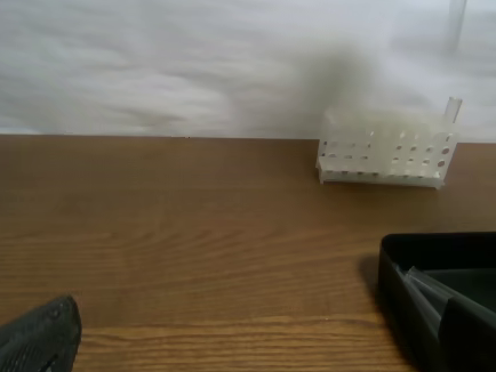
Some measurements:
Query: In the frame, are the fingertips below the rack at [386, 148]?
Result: yes
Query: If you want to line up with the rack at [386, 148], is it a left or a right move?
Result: right
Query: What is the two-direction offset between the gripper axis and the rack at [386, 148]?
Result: right 0.163 m / down 0.105 m
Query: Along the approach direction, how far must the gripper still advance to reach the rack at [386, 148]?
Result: 0.403 m
